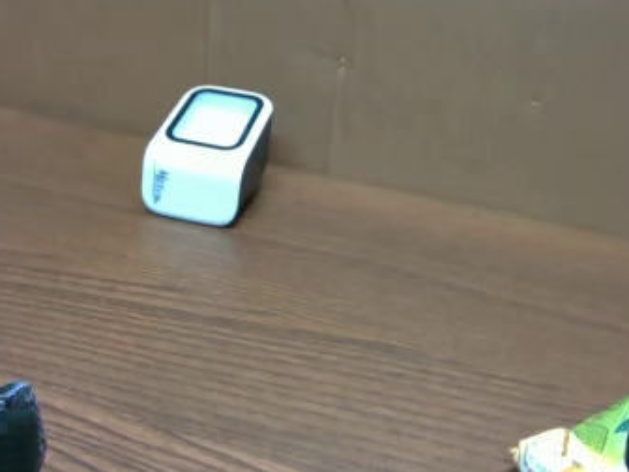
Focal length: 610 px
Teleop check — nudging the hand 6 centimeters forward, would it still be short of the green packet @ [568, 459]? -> yes
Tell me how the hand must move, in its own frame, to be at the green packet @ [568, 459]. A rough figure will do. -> right by 11 centimeters, then down by 16 centimeters, then forward by 13 centimeters
